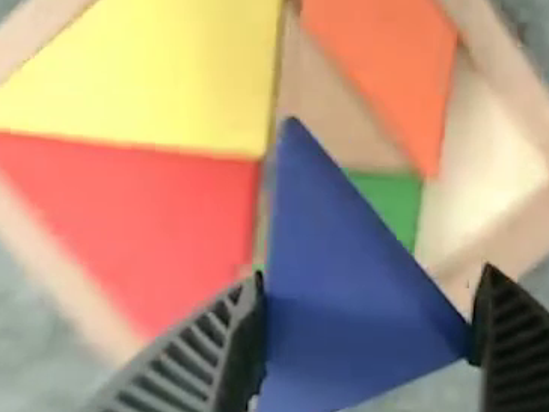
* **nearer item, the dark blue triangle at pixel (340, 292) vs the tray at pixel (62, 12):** The dark blue triangle.
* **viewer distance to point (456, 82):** 5.6 inches.
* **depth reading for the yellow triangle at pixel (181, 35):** 5.6 inches.
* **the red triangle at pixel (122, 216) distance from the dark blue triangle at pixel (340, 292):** 2.3 inches.
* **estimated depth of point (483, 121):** 5.7 inches.
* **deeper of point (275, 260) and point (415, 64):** Point (415, 64).
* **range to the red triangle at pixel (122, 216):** 6.0 inches.
